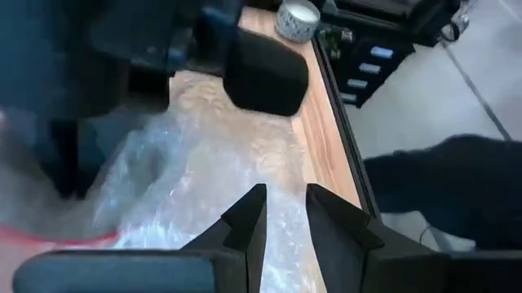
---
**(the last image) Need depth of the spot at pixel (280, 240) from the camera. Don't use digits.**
Twenty-four centimetres

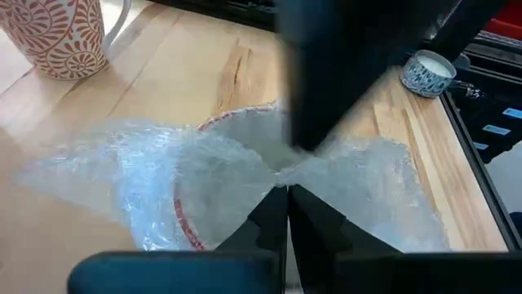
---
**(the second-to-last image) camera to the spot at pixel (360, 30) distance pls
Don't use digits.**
Fifty centimetres

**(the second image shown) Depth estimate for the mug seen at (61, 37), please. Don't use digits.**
Twenty-three centimetres

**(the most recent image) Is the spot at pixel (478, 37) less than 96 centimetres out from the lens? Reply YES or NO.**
YES

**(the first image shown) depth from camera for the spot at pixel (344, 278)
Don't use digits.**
Seven centimetres

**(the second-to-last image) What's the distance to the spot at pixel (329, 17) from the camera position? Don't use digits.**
Forty-eight centimetres

